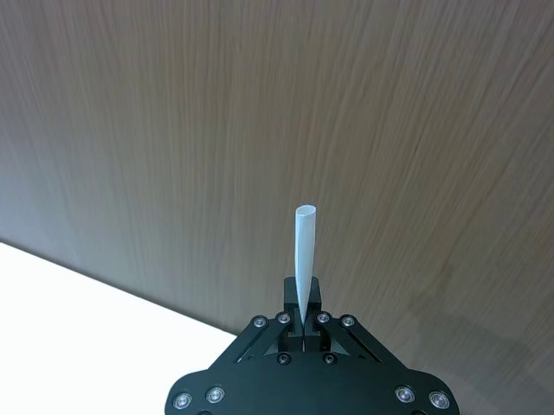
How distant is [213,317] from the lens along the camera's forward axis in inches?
16.86

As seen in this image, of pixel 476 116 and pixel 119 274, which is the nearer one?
pixel 476 116

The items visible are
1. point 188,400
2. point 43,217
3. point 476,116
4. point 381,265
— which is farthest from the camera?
point 43,217

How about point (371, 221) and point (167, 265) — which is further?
point (167, 265)

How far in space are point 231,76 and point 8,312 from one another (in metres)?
0.399

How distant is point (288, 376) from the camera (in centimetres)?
11.3

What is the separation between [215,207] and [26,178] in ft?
0.818

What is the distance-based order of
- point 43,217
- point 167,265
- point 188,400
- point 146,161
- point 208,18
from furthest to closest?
1. point 43,217
2. point 167,265
3. point 146,161
4. point 208,18
5. point 188,400

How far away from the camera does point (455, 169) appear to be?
23.3cm

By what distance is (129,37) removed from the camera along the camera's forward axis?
259mm

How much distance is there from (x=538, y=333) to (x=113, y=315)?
0.447 m

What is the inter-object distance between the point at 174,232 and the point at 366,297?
8.21 inches

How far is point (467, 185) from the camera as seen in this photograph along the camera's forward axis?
0.775 feet

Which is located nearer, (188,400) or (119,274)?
(188,400)

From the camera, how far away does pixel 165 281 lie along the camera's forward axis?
418 millimetres

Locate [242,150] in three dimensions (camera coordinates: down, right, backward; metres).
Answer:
(-0.048, -0.030, -0.281)

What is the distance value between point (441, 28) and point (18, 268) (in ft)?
1.816

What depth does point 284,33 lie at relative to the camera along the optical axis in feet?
0.728

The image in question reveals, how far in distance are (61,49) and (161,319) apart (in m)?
0.311

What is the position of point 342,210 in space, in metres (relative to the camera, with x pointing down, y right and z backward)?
(0.002, 0.052, -0.281)

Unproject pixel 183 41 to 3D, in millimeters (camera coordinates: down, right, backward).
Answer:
(-121, -70, -247)

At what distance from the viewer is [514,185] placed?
225 millimetres

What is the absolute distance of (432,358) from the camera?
0.340 meters
